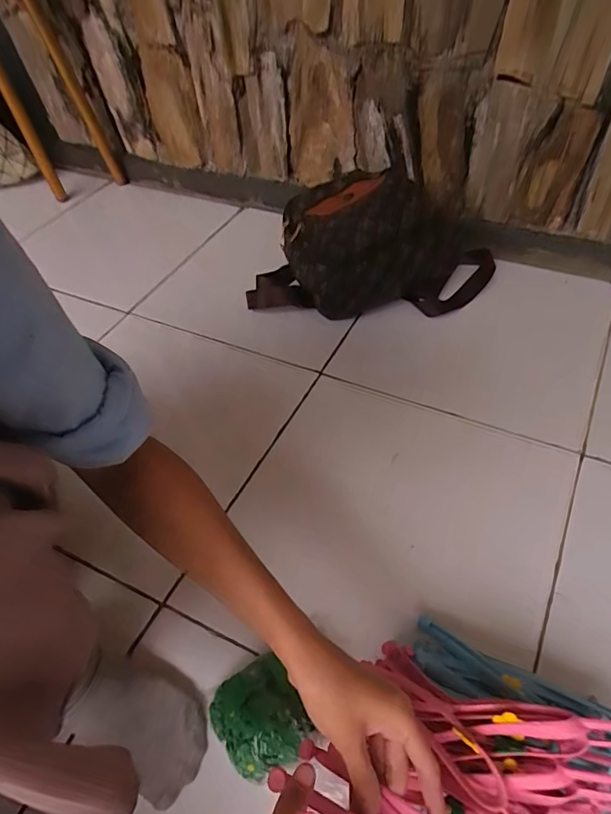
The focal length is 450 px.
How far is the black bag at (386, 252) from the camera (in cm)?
78.7
